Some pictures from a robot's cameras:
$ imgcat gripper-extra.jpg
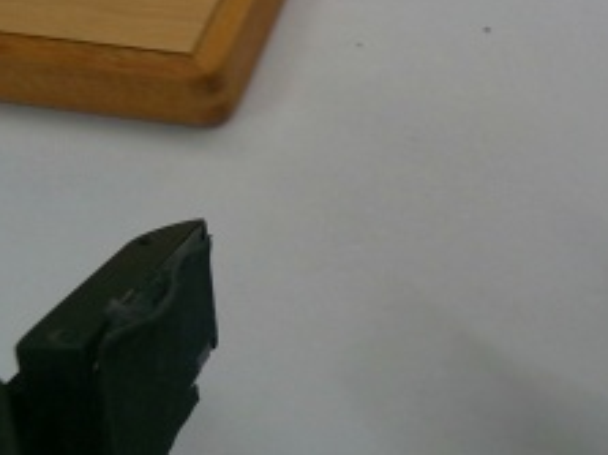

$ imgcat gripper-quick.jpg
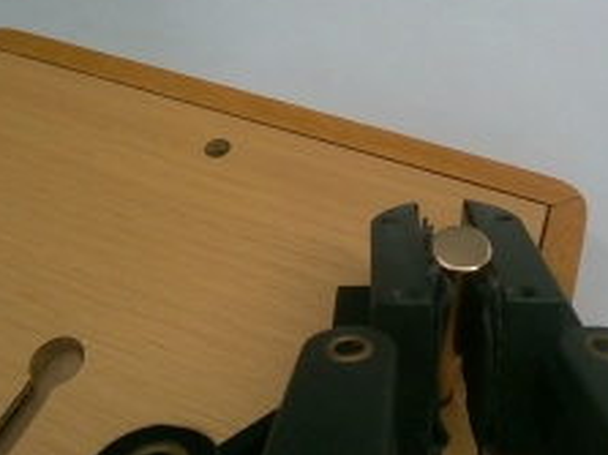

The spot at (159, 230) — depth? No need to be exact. about 118 millimetres
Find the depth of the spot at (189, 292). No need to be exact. about 104 millimetres
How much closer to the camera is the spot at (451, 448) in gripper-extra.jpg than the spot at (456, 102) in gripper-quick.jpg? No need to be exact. 65 millimetres
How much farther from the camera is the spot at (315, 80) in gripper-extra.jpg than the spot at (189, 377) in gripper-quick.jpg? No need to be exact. 92 millimetres
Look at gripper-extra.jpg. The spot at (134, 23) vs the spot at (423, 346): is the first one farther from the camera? yes
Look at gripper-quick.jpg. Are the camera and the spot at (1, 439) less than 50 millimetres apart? no
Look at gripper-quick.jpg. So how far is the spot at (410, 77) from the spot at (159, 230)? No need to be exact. about 114 millimetres
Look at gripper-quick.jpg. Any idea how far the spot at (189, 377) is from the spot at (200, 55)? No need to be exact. about 137 millimetres
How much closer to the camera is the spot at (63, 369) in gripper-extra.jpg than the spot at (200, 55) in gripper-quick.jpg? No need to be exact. 137 millimetres
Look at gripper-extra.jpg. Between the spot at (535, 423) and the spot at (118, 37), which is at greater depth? the spot at (118, 37)
